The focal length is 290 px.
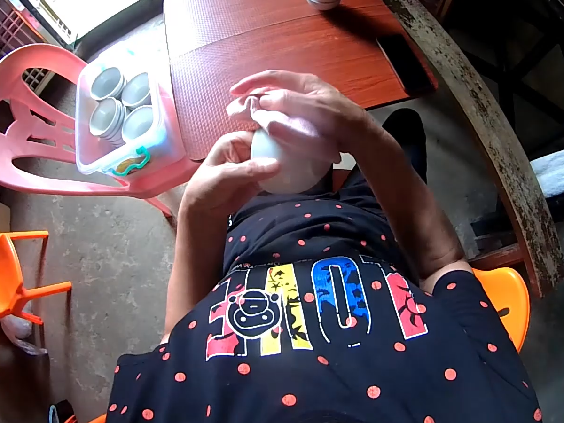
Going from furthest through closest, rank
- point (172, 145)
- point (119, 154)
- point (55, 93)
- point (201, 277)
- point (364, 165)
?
point (55, 93) → point (172, 145) → point (119, 154) → point (201, 277) → point (364, 165)

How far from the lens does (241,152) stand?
291mm

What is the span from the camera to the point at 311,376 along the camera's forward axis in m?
0.193

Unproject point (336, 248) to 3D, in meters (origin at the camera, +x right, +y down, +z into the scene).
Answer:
(0.068, 0.047, 0.356)

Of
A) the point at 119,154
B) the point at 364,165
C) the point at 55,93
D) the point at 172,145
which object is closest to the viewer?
the point at 364,165

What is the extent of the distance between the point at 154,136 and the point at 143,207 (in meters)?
0.713

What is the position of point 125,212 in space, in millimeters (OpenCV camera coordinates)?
(-693, 11, 1146)

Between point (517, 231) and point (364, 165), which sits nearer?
point (364, 165)

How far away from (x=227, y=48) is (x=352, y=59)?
0.291 meters

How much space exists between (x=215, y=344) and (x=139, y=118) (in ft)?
1.822

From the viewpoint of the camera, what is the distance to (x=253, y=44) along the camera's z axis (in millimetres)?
591

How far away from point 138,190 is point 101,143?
188mm

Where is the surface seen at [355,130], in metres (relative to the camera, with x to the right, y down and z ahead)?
(0.072, -0.080, 0.270)

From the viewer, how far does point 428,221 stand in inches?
12.05

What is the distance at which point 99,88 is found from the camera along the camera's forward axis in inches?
22.91

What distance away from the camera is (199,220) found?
12.60 inches

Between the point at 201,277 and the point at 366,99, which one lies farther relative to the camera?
the point at 366,99

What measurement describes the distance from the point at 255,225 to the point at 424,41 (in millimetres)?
650

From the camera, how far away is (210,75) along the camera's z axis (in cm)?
58.5

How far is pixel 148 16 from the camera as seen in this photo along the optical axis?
4.487 ft

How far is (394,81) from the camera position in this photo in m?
0.557

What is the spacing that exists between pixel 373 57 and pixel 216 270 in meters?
0.555
